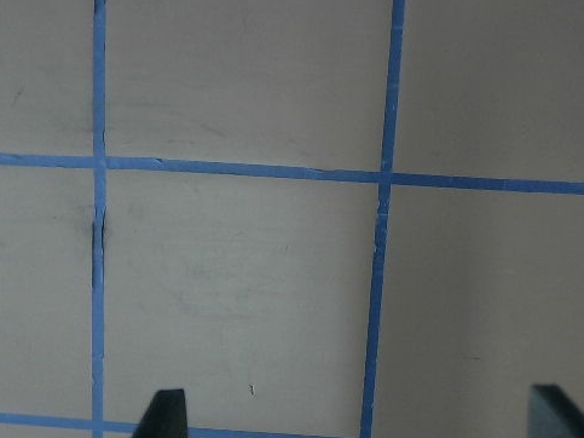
Estimate the camera's range to the spot at (330, 309). Measure in cm.
48.5
Give the depth of the spot at (47, 430) relative to the camera. Measure in cm.
52.3
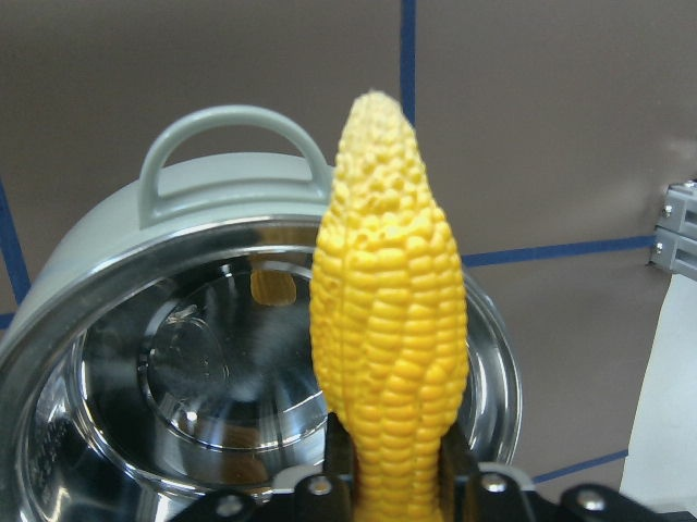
Estimate the camera's range to the spot at (49, 475). Measure in cm.
23.1
Give the depth of the spot at (355, 457) relative to the camera. Measure in cm.
13.9
